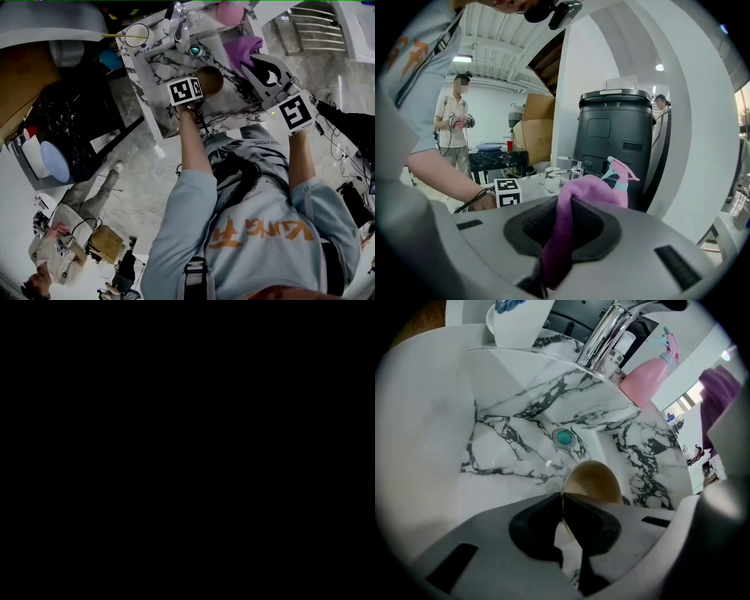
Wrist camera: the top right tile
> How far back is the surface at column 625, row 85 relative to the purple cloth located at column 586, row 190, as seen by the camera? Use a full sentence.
The surface at column 625, row 85 is farther from the camera than the purple cloth located at column 586, row 190 by 40.0 inches.
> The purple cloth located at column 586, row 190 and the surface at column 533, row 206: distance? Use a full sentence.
Between the purple cloth located at column 586, row 190 and the surface at column 533, row 206, the distance is 2.6 inches.
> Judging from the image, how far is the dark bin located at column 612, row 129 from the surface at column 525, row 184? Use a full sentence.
The surface at column 525, row 184 lies at a distance from the dark bin located at column 612, row 129 of about 22.3 inches.
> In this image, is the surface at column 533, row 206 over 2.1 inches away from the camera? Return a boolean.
true
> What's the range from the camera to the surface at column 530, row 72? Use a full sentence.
The image puts the surface at column 530, row 72 at a depth of 71.0 inches.
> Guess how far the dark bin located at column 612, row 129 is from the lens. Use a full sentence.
The estimated depth of the dark bin located at column 612, row 129 from the camera is 19.4 inches.
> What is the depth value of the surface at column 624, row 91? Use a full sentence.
The distance between the camera and the surface at column 624, row 91 comes out to 14.8 inches.
